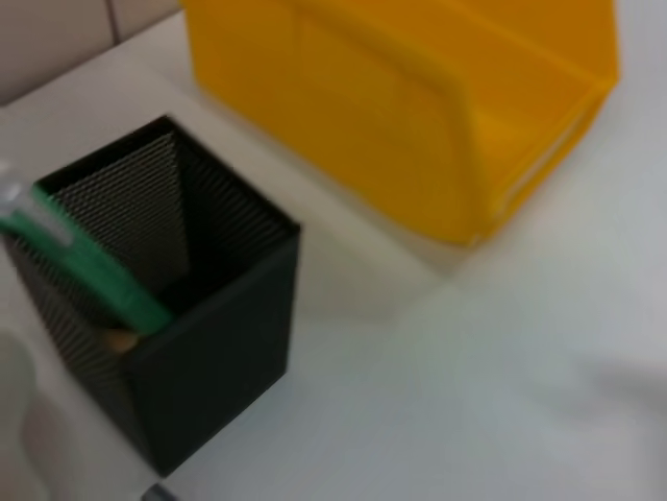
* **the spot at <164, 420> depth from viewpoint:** 22 cm
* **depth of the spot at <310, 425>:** 27 cm
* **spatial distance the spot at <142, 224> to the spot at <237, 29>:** 12 cm
